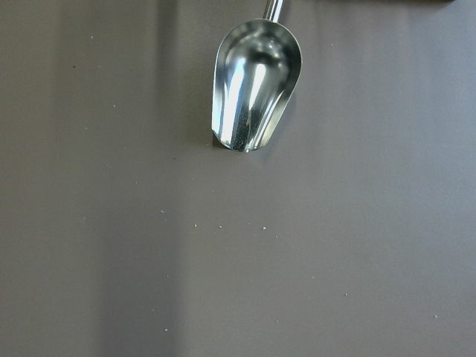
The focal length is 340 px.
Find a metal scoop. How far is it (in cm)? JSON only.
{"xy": [258, 56], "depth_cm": 39.9}
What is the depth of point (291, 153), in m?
0.414
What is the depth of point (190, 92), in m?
0.418
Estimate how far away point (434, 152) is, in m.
0.420
